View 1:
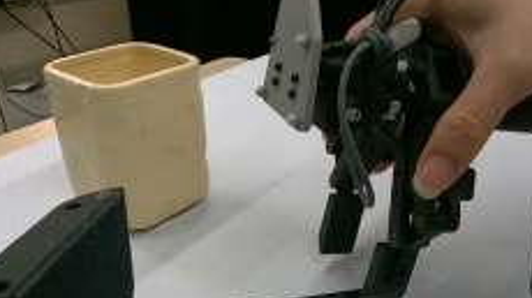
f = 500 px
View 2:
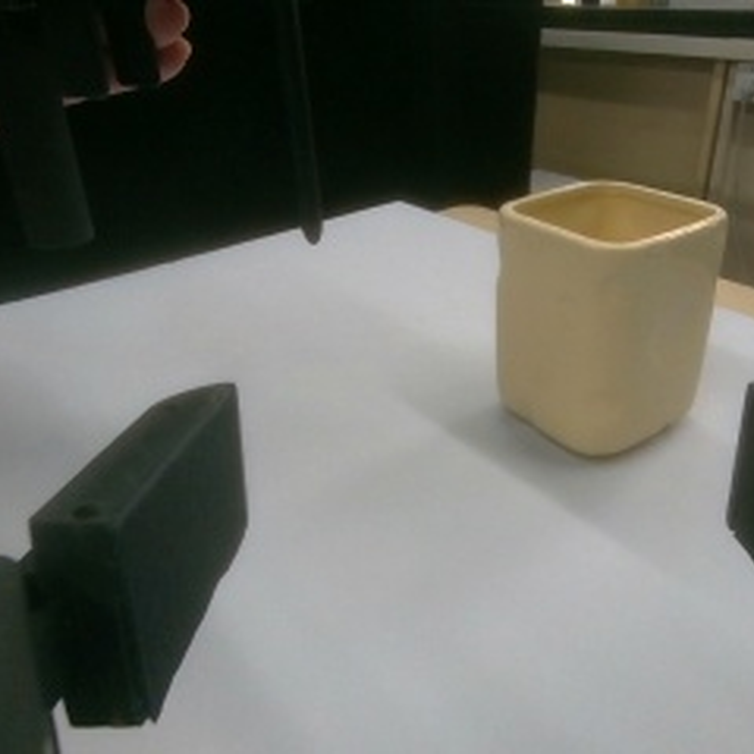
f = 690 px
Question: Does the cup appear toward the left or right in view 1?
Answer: left

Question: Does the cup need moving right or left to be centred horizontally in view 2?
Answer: left

